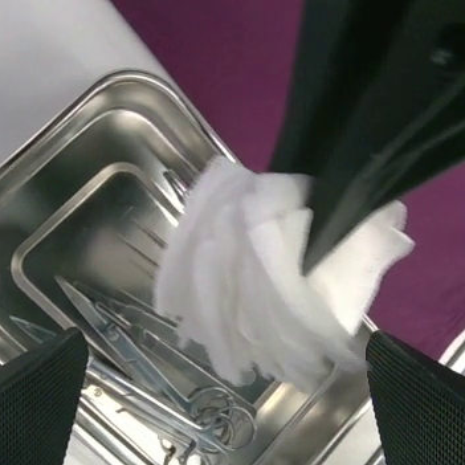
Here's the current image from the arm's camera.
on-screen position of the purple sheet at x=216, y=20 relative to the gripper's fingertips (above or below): above
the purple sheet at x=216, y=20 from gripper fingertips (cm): 24.0
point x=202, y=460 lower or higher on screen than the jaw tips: lower
